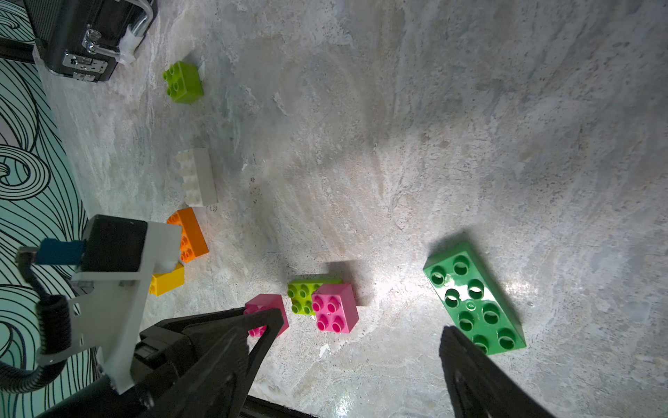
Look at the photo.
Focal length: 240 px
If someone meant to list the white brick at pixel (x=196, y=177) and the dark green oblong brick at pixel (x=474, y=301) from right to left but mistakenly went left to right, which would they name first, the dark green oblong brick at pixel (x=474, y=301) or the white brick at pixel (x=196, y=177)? the white brick
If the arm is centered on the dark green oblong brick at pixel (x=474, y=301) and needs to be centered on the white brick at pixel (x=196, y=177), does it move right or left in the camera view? left
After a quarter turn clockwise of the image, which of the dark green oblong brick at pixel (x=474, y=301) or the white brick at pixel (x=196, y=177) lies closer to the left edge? the dark green oblong brick
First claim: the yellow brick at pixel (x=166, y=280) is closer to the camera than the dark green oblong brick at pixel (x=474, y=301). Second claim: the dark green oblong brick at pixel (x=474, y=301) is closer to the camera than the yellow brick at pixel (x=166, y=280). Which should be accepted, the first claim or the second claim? the second claim
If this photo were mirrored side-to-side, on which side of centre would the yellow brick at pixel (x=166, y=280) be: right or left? right
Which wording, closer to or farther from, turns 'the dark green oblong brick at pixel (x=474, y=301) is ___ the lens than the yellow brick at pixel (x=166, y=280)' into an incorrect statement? farther from
